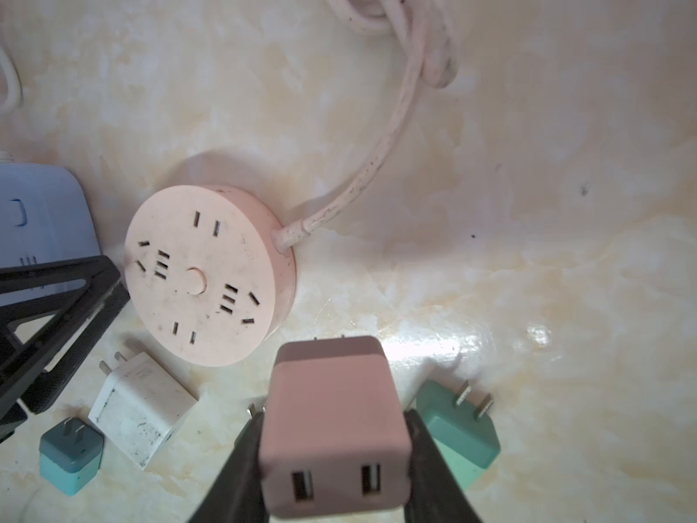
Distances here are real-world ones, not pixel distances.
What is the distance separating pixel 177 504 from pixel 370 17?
0.367m

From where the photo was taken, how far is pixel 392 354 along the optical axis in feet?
0.587

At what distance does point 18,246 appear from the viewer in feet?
0.602

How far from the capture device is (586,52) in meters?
0.133

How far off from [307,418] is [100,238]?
222 mm

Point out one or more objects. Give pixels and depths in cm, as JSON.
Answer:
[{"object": "pinkish-tan plug", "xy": [330, 388], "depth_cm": 8.5}, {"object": "blue power strip", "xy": [21, 226], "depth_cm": 18.0}, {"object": "round pink power strip", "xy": [206, 271], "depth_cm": 16.0}]

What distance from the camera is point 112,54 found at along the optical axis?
0.576ft

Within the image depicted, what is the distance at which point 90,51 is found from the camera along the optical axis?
17.8 centimetres

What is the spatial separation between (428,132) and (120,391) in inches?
9.70

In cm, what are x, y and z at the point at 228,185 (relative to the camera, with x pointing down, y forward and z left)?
(-4.3, 17.4, 7.3)

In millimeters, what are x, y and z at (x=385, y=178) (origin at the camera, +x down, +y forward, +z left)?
(-41, 159, -20)

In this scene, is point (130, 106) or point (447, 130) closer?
point (447, 130)

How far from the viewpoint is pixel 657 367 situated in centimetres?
15.2

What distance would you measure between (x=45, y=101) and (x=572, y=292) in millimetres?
347

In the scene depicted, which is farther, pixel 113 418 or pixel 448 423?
pixel 113 418

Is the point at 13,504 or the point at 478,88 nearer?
the point at 478,88

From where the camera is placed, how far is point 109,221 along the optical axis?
0.661 ft

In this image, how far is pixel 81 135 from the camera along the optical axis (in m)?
0.192
